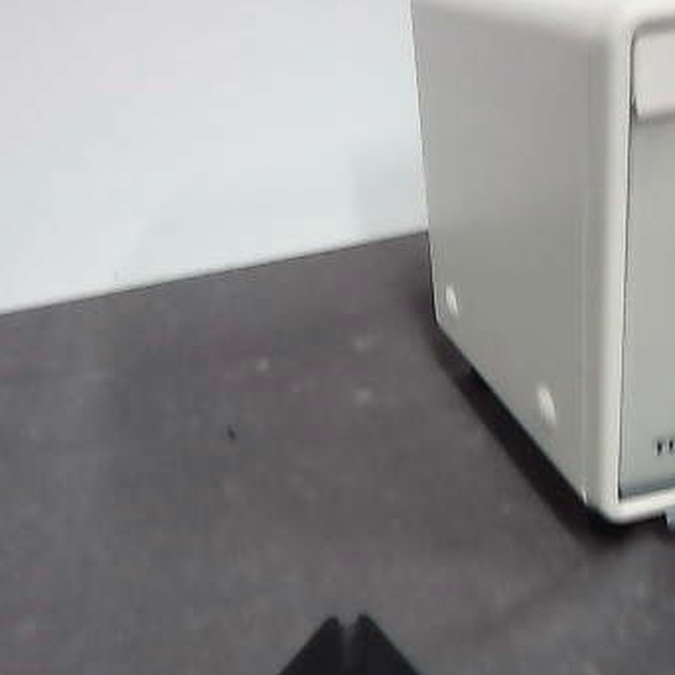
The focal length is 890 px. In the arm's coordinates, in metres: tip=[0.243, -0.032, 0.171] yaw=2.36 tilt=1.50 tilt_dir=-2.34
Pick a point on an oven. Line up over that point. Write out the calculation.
Oven: at (524, 210)
Where the gripper would land: below the picture
Offset right in the picture ≈ 0.064 m
Offset up in the picture ≈ 0.242 m
Picture right, in the arm's axes = (cos(yaw), sin(yaw)) = (cos(2.36), sin(2.36)) = (-0.710, 0.704)
Picture up, in the arm's axes = (-sin(yaw), cos(yaw)) = (-0.704, -0.710)
Move = offset right * picture right + offset up * picture up = 0.064 * (-0.710, 0.704) + 0.242 * (-0.704, -0.710) = (-0.216, -0.127) m
New position = tip + move = (0.243, -0.032) + (-0.216, -0.127) = (0.027, -0.159) m
Distance to move = sqrt((-0.216)^2 + (-0.127)^2) = 0.251 m
Already lined up (within 0.02 m)? 0.251 >= 0.02, so no
